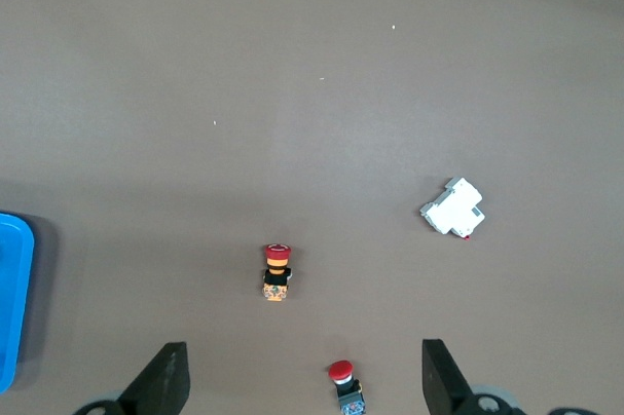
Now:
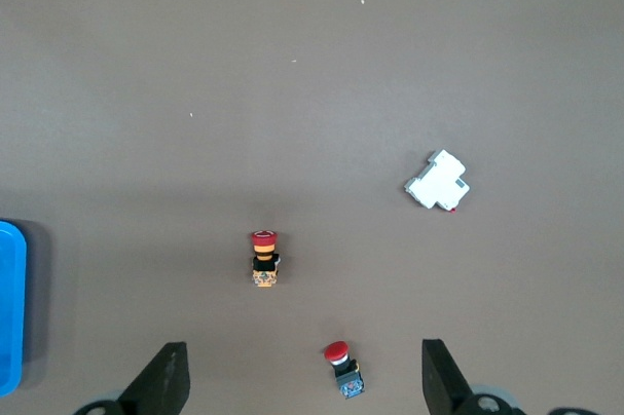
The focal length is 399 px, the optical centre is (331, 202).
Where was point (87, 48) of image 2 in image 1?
[116, 48]
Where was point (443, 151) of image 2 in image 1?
[462, 179]
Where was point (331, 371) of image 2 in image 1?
[334, 390]
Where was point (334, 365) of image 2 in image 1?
[338, 384]
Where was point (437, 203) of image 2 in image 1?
[452, 230]
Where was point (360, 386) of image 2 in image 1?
[361, 407]
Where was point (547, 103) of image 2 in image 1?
[564, 139]
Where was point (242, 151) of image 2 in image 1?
[262, 163]
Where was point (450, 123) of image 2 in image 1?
[470, 152]
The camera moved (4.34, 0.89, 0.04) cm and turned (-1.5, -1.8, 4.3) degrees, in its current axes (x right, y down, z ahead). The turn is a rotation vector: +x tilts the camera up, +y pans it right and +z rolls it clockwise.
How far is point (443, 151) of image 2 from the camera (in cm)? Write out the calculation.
Match in image 1: (462, 179)
Lens distortion: small
Without the rotation = (462, 179) rotated by (1.5, 1.8, -4.3) degrees = (474, 158)
Parallax in x = 474 - 443 = 31 px
Pixels from centre = 474 - 331 = 143 px
Depth = (focal length * move right - pixels from centre * move ahead) / parallax = (399 * 4.34 - 143 * 0.04) / 31 = (1731.66 - 5.72) / 31 = 1725.94 / 31 = 55.7 cm
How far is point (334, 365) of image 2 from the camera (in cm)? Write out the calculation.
Match in image 1: (338, 384)
Lens distortion: small
Without the rotation = (338, 384) rotated by (1.5, 1.8, -4.3) degrees = (363, 370)
Parallax in x = 363 - 334 = 29 px
Pixels from centre = 363 - 331 = 32 px
Depth = (focal length * move right - pixels from centre * move ahead) / parallax = (399 * 4.34 - 32 * 0.04) / 29 = (1731.66 - 1.28) / 29 = 1730.38 / 29 = 59.7 cm
